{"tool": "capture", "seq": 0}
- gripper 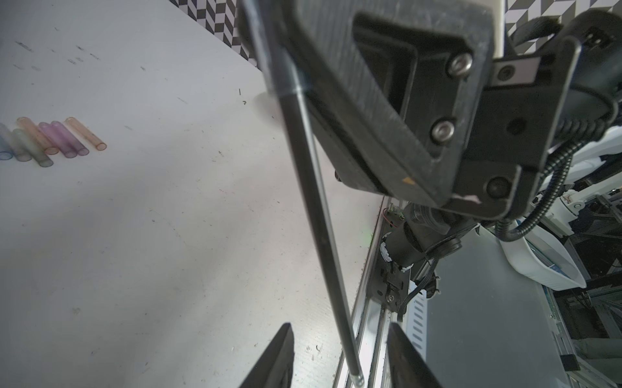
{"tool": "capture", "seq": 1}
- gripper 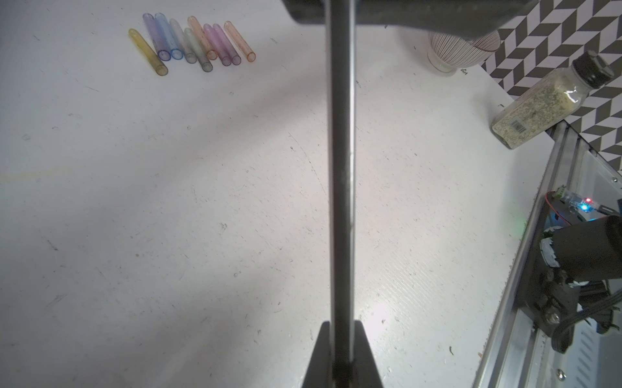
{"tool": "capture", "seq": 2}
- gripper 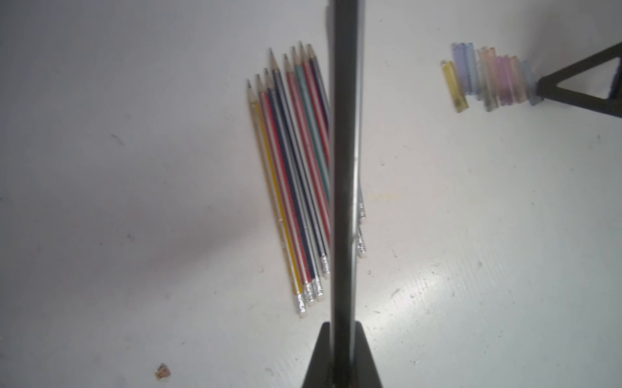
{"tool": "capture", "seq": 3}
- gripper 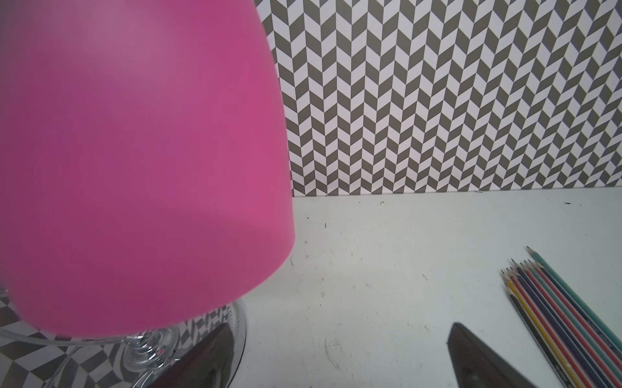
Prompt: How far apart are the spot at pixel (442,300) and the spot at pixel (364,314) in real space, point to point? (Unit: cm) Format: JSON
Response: {"result_cm": 9.7}

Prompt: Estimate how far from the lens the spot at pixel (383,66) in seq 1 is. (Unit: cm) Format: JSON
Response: {"result_cm": 30.8}

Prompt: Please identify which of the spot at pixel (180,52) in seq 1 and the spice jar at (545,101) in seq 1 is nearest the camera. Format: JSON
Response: {"result": "spot at pixel (180,52) in seq 1"}

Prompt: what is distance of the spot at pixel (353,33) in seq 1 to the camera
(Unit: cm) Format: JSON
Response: {"result_cm": 4.9}

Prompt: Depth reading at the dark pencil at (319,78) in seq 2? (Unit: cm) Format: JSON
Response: {"result_cm": 20.0}

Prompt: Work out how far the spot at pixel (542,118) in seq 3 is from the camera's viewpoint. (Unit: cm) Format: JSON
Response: {"result_cm": 42.4}

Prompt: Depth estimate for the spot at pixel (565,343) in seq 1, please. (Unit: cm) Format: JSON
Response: {"result_cm": 22.2}

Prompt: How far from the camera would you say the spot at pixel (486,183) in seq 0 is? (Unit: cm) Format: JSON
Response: {"result_cm": 8.0}

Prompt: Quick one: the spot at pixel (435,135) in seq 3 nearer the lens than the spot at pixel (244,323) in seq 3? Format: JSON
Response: {"result": false}

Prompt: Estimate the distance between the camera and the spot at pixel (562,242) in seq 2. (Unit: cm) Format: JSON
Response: {"result_cm": 25.7}

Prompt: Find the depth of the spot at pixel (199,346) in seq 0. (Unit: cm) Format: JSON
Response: {"result_cm": 21.4}

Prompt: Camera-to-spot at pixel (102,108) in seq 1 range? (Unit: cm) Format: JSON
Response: {"result_cm": 17.8}

